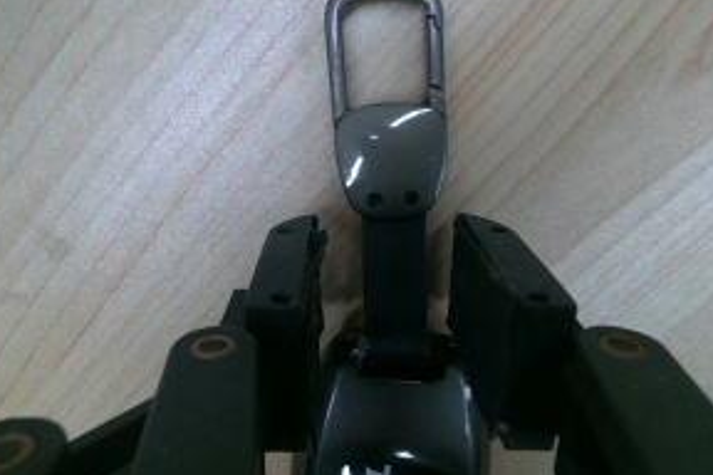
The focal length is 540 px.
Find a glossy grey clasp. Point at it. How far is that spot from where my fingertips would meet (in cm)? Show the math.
Where the fingertips would meet: pixel (377, 266), depth ≈ 11.4 cm
Glossy grey clasp: pixel (392, 137), depth ≈ 9.8 cm
Ahead = object depth - fingertip depth = 9.8 - 11.4 = -1.6 cm
Right of the fingertips ≈ 0.1 cm
Down from the fingertips ≈ -2.4 cm
Total distance = √(ahead² + right² + down²) = √((-1.6)² + 0.1² + (-2.4)²) = 2.9 cm
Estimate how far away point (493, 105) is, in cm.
10.4
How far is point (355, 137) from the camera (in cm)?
9.9
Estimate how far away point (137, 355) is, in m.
0.123
